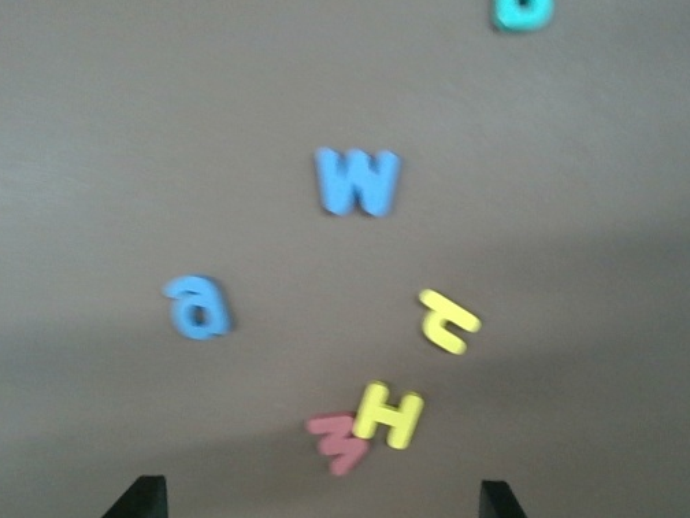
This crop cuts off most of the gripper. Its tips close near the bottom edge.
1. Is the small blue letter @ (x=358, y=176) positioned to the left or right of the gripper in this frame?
right
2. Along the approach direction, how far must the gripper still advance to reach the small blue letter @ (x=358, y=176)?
4 in
